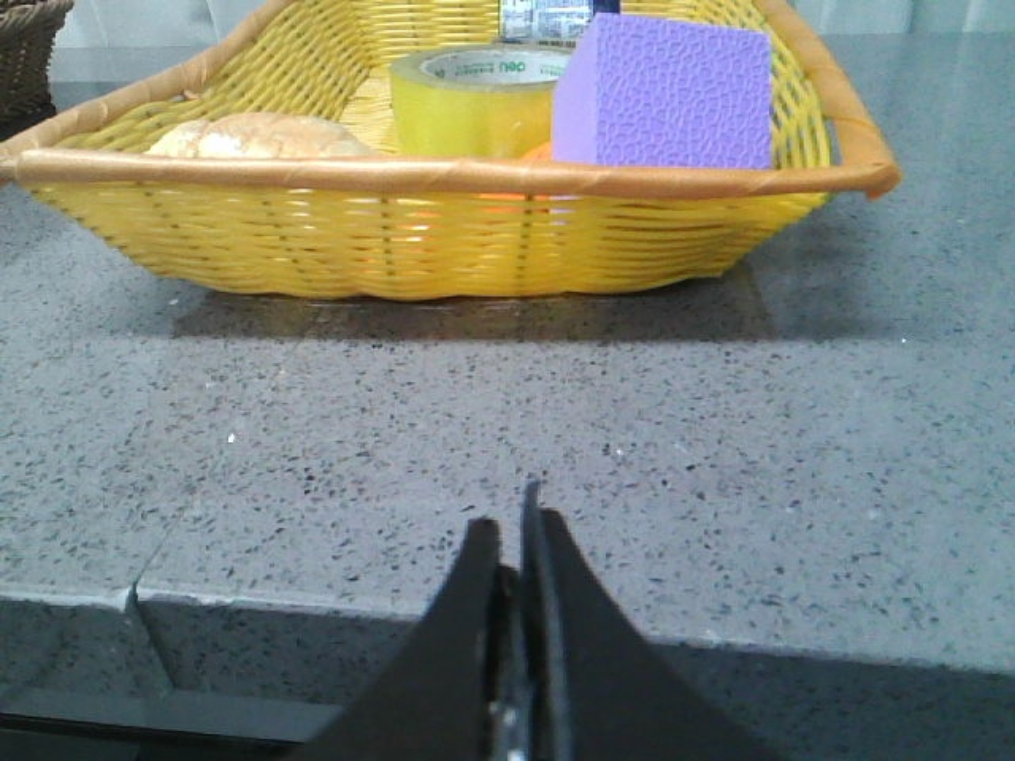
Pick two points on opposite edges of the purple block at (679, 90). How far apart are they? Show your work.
Actual span ≈ 7.4 cm
Edge pixels: (556, 89), (770, 92)
Span in pixels = √((770 − 556)² + (92 − 89)²) = 214 px
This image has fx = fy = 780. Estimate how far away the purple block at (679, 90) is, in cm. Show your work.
Depth = focal length × actual span ÷ span in pixels = 780 × 7.4 ÷ 214 = 27.0 cm
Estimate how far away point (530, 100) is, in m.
0.332
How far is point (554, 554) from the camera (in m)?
0.098
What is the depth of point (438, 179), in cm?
23.7
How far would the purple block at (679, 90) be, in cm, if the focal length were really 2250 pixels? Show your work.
Depth = focal length × actual span ÷ span in pixels = 2250 × 7.4 ÷ 214 = 77.8 cm
